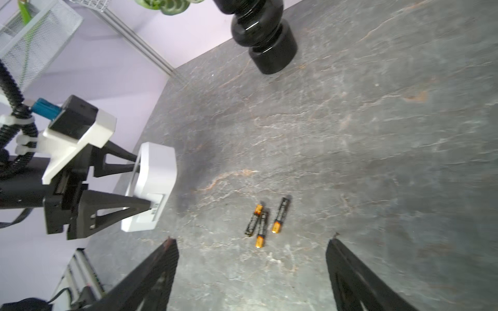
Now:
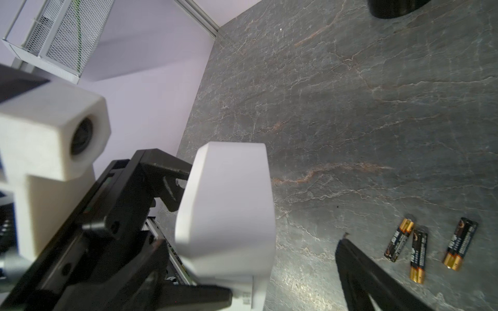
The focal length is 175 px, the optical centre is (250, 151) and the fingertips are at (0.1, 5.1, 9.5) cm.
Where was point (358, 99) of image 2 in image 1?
[247, 125]
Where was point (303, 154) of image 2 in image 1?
[212, 167]
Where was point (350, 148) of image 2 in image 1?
[239, 159]
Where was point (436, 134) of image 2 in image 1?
[280, 146]
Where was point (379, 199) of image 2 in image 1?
[249, 194]
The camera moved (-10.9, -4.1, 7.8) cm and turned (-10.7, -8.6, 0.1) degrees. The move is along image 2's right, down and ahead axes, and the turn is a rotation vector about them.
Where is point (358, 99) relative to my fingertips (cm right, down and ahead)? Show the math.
In image 1: (247, 125)
Lens distortion: small
Without the rotation = (247, 125) rotated by (10.7, 8.6, -0.1) degrees = (274, 90)
Disparity in x = 274 - 358 = -84 px
Pixels from centre = 274 - 250 = 24 px
Depth = (focal length · move right - pixels from centre · move ahead) / disparity = (175 · (-10.9) - 24 · 7.8) / (-84) = (-1907.5 - 187.2) / (-84) = -2094.7 / (-84) = 24.9 cm
Right of the camera ≈ 15.3 cm
Down from the camera ≈ -6.9 cm
From the fingertips = (right, down, depth) - fingertips = (15.3, -6.9, 24.9) - (0.1, 5.1, 9.5) = (15.2, -12.0, 15.4) cm
Between the fingers? no
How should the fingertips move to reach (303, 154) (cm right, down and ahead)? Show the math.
In image 1: (212, 167)
Lens distortion: small
Without the rotation = (212, 167) rotated by (10.7, 8.6, -0.1) degrees = (239, 134)
Disparity in x = 239 - 303 = -64 px
Pixels from centre = 239 - 250 = -11 px
Depth = (focal length · move right - pixels from centre · move ahead) / disparity = (175 · (-10.9) - (-11) · 7.8) / (-64) = (-1907.5 - (-85.8)) / (-64) = -1821.7 / (-64) = 28.5 cm
Right of the camera = (x - centre x) · depth / focal length = (303 - 250) · 28.5 / 175 = 8.6 cm
Down from the camera = (y - centre y) · depth / focal length = (154 - 151) · 28.5 / 175 = 0.5 cm
From the fingertips = (right, down, depth) - fingertips = (8.6, 0.5, 28.5) - (0.1, 5.1, 9.5) = (8.5, -4.6, 19.0) cm
Between the fingers? no
